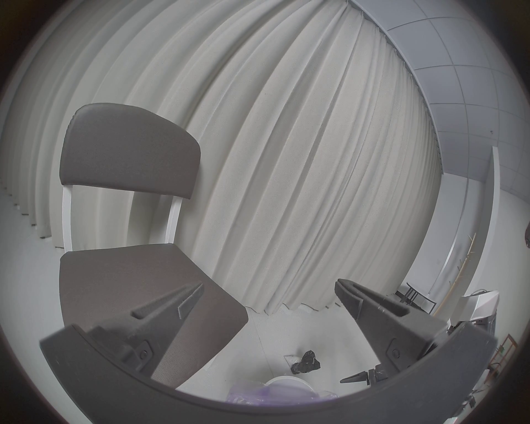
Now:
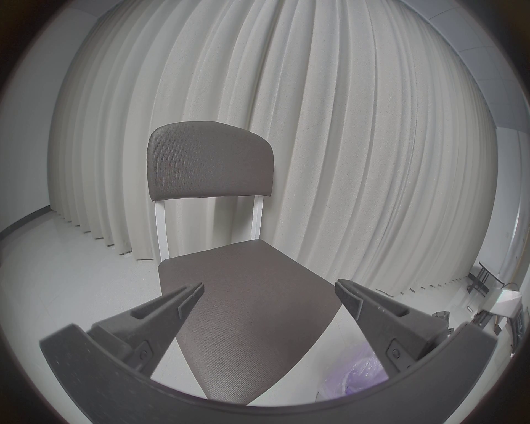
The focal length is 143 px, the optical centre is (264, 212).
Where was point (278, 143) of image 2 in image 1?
[210, 147]
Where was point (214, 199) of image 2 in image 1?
[132, 194]
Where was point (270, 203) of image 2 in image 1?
[191, 207]
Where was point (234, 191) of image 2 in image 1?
[146, 188]
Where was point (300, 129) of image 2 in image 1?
[239, 136]
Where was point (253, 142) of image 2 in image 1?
[179, 138]
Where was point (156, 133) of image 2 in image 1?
[80, 111]
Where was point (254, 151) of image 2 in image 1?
[178, 148]
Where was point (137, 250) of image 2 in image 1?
[56, 236]
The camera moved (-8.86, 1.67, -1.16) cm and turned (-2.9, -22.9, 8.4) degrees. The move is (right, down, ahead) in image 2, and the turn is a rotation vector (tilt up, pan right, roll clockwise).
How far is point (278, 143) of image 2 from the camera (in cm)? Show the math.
In image 1: (210, 147)
Lens distortion: too large to triangulate
Depth by eye ≈ 55.2 cm
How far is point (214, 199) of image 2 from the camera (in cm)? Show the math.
In image 1: (132, 194)
Lens distortion: too large to triangulate
Depth by eye ≈ 58.9 cm
